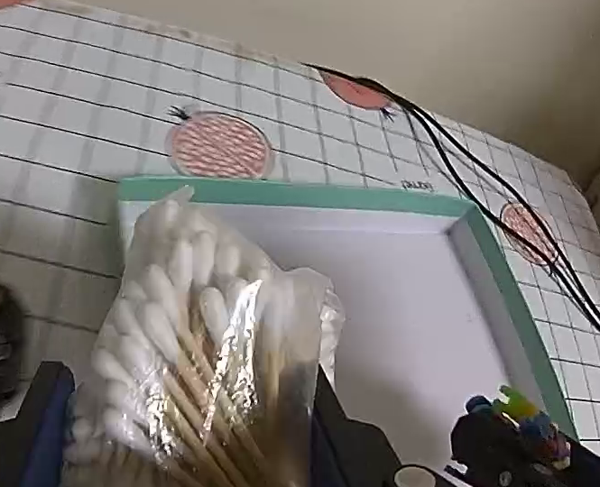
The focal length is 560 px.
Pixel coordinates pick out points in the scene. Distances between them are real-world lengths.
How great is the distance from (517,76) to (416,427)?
1.263ft

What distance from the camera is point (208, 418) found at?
107 millimetres

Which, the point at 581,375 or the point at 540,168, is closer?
the point at 581,375

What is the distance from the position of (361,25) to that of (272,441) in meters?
0.42

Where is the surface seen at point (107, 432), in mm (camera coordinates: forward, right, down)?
(101, -37, 38)

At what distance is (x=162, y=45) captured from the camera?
0.36 m

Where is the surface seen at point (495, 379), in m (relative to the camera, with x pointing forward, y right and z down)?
(0.311, 0.120, 0.079)

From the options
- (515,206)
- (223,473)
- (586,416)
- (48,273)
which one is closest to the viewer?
(223,473)

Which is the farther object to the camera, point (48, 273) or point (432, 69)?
point (432, 69)

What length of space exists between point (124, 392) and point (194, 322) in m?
0.02

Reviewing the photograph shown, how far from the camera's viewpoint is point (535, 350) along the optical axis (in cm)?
30.3

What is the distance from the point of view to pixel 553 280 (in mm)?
403

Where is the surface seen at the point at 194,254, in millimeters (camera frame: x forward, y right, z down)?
(120, -23, 3)

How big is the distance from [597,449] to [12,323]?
36.2 cm

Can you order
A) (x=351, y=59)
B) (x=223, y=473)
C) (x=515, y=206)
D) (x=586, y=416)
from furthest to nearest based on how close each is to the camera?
(x=351, y=59)
(x=515, y=206)
(x=586, y=416)
(x=223, y=473)

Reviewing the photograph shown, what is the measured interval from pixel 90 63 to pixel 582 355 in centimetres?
40.1

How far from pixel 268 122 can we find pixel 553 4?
31.5 cm

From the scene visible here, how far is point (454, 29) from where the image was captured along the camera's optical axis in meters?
0.47

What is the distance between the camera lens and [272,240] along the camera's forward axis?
29.5 cm

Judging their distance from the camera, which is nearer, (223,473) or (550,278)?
(223,473)

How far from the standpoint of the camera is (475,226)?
0.35m

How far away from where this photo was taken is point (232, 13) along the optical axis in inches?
17.18

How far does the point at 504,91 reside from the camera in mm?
522
